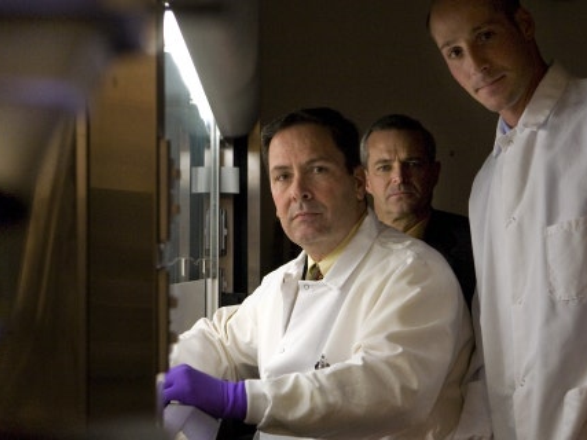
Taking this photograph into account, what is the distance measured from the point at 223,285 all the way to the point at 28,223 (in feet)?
6.37

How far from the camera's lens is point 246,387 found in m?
1.02

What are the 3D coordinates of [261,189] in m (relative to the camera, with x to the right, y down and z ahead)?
(-0.09, -0.09, 2.33)

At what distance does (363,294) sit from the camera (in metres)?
1.25

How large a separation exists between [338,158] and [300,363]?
36 cm

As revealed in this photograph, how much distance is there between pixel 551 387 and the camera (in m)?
1.17

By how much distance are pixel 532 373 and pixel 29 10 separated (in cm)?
103

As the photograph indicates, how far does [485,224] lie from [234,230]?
1.16m

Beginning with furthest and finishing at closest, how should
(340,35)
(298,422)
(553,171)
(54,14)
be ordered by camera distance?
(340,35) > (553,171) > (298,422) > (54,14)

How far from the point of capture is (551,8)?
2.66m

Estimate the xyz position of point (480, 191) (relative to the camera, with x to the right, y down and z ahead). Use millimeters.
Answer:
(321, -48, 1407)

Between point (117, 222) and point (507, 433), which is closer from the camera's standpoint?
point (117, 222)

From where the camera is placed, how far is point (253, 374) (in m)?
1.50

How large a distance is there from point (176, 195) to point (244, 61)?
2.69ft

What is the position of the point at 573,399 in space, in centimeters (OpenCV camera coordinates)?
(39, 25, 114)

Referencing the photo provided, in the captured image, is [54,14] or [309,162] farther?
[309,162]

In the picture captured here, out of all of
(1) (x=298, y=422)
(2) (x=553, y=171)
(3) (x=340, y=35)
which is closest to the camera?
(1) (x=298, y=422)

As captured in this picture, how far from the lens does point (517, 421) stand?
48.7 inches

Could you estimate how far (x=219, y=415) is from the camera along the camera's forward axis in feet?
3.31

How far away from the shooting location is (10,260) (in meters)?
0.33

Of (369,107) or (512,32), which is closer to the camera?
(512,32)

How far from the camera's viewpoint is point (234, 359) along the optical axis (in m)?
1.46

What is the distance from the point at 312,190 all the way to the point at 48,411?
3.42ft
